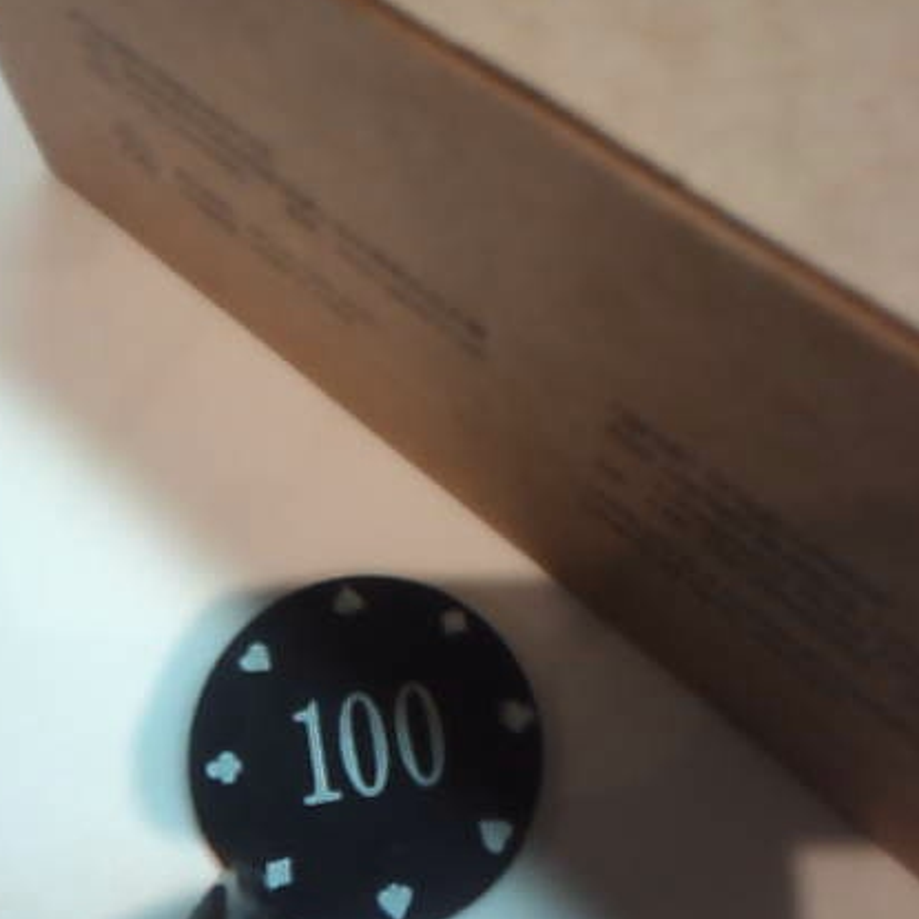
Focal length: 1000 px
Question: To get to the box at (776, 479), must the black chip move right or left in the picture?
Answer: Right

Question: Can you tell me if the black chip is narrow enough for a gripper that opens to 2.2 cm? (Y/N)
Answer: N

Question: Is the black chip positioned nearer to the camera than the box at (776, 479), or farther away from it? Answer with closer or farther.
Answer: Farther

